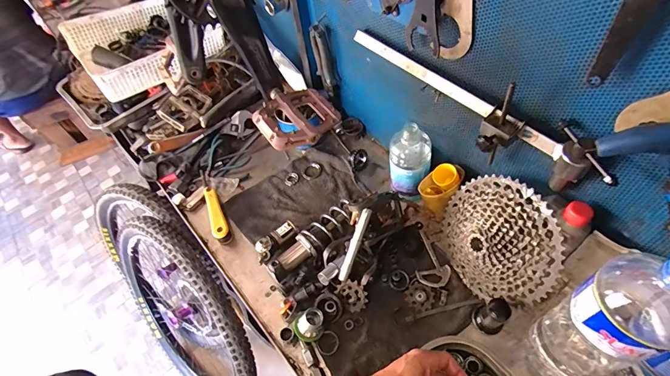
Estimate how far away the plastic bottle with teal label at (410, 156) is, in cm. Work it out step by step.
Edge pixels: (412, 121), (409, 199)
Real size ~ 14.4 cm
Size in pixels = sqrt((412 - 409)**2 + (199 - 121)**2) = 78 px
Focal length ~ 360 px
Distance from the camera = focal length * real size / size in pixels = 360 * 14.4 / 78 = 66.5 cm
